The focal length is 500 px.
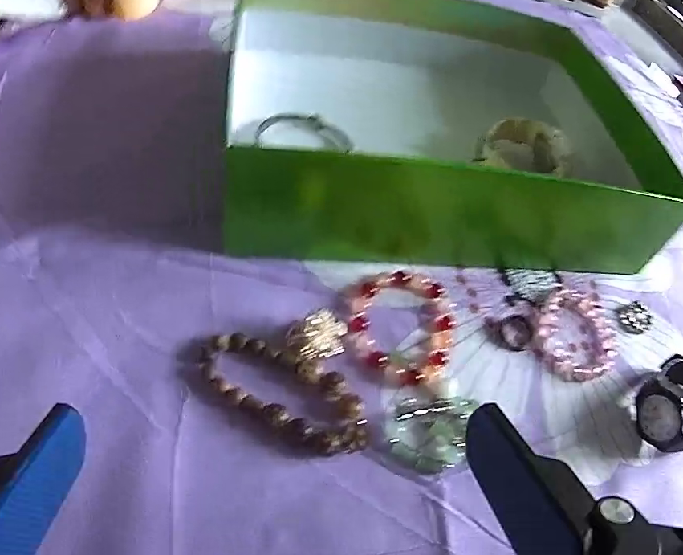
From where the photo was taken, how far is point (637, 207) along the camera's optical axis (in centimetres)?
23.5

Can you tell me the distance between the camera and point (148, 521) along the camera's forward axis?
16.4 centimetres

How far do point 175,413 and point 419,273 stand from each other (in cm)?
13.9

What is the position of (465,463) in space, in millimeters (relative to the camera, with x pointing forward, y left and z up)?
(206, -57, -83)

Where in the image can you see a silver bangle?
(302, 130)

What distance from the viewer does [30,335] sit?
193 millimetres

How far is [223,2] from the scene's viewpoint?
40.0 centimetres

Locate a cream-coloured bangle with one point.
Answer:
(526,142)

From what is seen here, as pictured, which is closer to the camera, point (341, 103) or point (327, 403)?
point (327, 403)

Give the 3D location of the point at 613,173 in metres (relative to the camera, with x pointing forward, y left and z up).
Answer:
(0.320, -0.204, 0.074)

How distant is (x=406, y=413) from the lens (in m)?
0.214

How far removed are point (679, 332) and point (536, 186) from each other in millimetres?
176

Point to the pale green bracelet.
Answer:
[426, 431]

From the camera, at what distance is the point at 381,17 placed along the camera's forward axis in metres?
0.337

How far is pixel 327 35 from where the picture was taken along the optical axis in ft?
1.138

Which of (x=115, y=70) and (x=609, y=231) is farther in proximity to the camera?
(x=115, y=70)

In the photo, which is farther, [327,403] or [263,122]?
[263,122]

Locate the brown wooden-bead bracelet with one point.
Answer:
(274, 395)

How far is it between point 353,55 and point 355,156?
21.4 cm

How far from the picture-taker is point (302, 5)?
0.323m

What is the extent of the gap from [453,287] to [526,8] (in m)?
0.500
